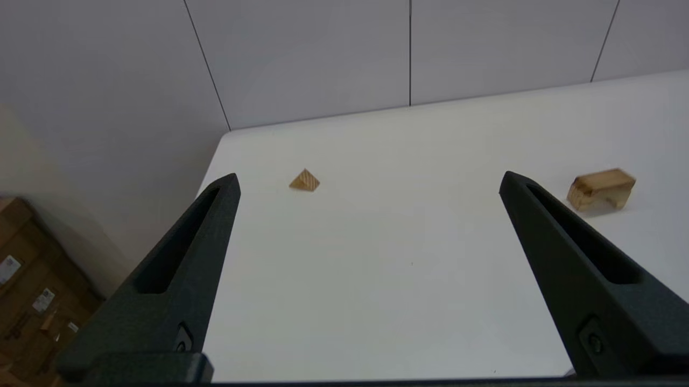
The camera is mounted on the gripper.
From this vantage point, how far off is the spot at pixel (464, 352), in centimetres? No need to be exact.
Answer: Roughly 34 centimetres.
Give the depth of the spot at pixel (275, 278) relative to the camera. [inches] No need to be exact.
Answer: Roughly 17 inches.
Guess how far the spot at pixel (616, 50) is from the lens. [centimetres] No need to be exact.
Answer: Roughly 73 centimetres.
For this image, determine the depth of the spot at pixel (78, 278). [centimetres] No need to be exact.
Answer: Roughly 109 centimetres.
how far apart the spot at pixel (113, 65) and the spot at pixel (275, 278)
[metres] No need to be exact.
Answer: Roughly 0.56 metres.
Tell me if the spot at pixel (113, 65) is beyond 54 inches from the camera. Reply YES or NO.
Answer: NO.
